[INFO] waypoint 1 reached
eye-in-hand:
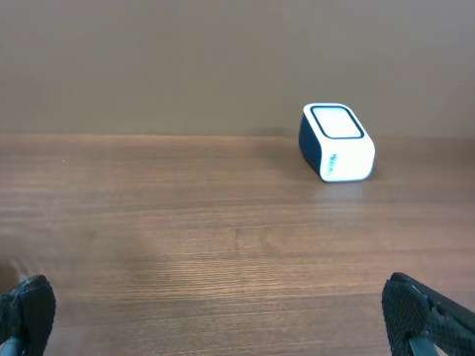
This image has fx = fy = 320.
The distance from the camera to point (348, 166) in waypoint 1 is 20 in.
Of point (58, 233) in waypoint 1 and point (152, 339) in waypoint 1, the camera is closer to point (152, 339) in waypoint 1.
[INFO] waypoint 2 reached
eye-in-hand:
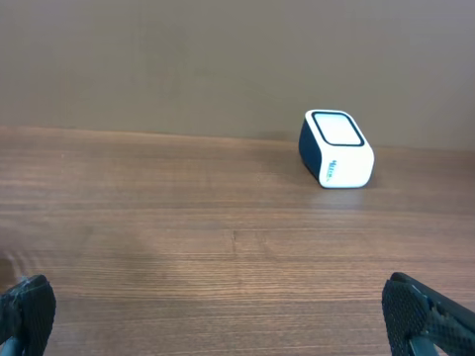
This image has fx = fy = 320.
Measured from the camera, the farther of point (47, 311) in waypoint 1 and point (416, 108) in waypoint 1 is point (416, 108) in waypoint 1.
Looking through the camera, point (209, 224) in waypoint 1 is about 15 in away.
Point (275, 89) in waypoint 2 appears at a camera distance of 24 in.
